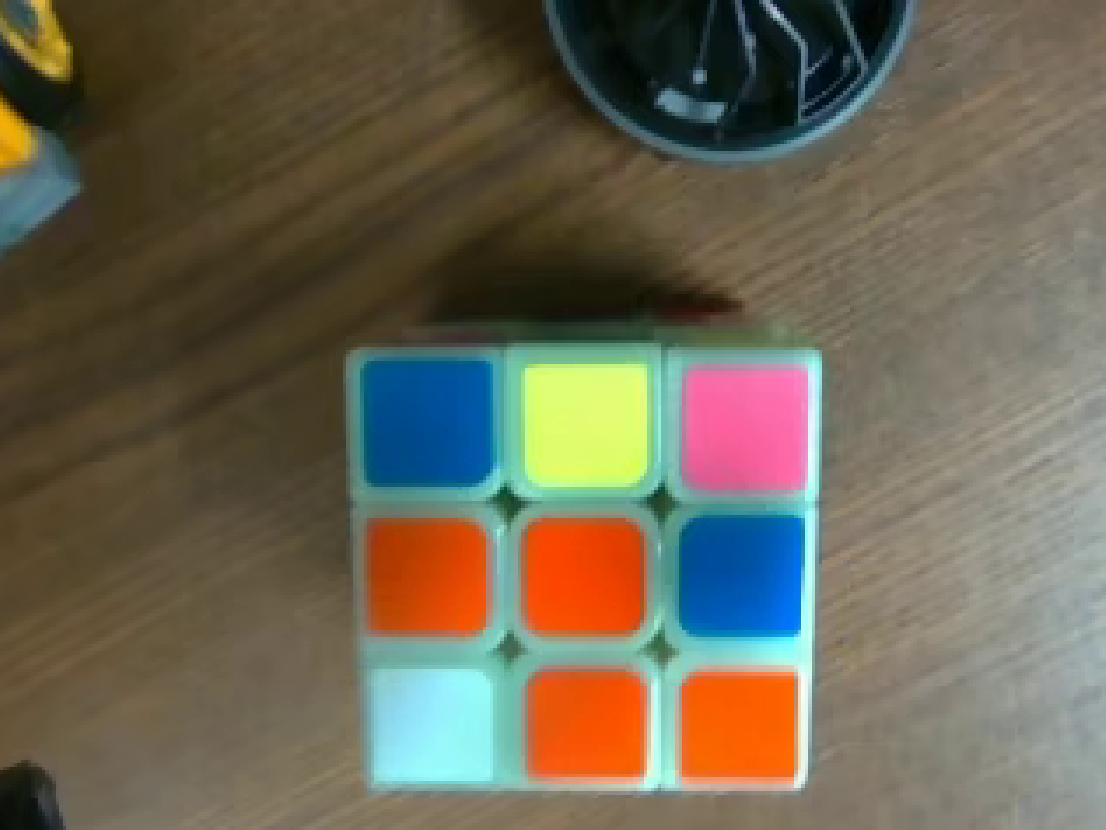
Tell me the width of the multicoloured cube at (582, 471) in the real world. Tell me briefly.
=> roughly 5.5 cm
i need the depth for the multicoloured cube at (582, 471)
Answer in a sentence.
=> The depth is 13.4 cm.
